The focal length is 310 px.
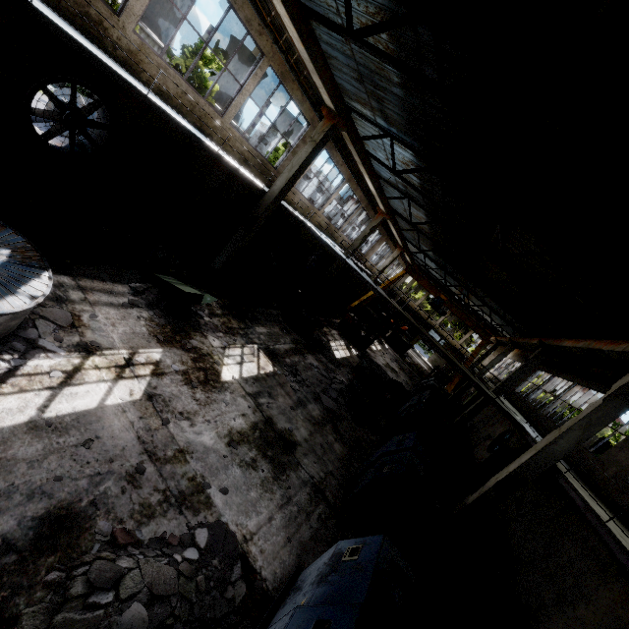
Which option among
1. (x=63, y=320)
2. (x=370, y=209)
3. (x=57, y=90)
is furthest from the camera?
(x=370, y=209)

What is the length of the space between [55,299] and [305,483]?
6619 mm

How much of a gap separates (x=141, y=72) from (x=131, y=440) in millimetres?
10310

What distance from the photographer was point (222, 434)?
21.9ft

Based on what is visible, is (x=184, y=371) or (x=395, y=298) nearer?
(x=184, y=371)

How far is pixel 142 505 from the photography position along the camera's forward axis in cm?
452

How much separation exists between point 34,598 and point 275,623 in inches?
104

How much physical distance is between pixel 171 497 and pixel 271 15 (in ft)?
45.8

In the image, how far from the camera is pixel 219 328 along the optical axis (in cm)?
1011

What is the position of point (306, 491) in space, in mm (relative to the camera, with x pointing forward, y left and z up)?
(7113, 189, -4012)

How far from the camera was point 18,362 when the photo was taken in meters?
4.85

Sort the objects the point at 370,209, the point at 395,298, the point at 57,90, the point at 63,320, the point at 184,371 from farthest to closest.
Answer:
the point at 395,298, the point at 370,209, the point at 57,90, the point at 184,371, the point at 63,320

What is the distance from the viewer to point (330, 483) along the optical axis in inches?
315

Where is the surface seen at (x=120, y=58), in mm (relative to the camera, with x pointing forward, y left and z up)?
(8750, 5400, 7123)

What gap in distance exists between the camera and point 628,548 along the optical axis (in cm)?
521

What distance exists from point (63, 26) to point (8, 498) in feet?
27.9

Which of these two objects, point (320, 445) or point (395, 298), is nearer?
point (320, 445)

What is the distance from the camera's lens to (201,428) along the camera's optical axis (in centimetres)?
640

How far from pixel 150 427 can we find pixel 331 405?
7.06m

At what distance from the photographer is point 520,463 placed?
8789 millimetres

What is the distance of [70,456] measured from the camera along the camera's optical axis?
4367mm

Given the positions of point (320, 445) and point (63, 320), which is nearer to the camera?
point (63, 320)

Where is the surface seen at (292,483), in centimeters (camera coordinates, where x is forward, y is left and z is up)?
(702, 49, -376)
